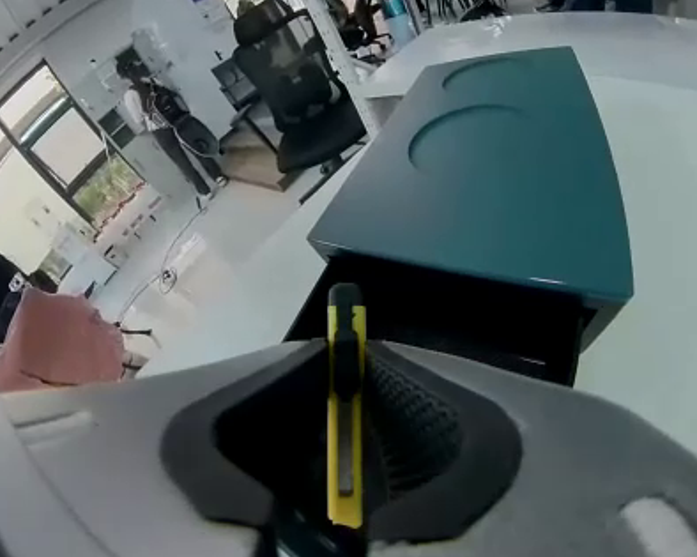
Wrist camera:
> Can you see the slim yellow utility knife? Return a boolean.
true
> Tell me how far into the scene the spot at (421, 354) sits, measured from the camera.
Its depth is about 7.6 cm.
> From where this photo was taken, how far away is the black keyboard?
This photo doesn't show any black keyboard.
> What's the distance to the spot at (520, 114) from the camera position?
Roughly 13.0 cm from the viewpoint.
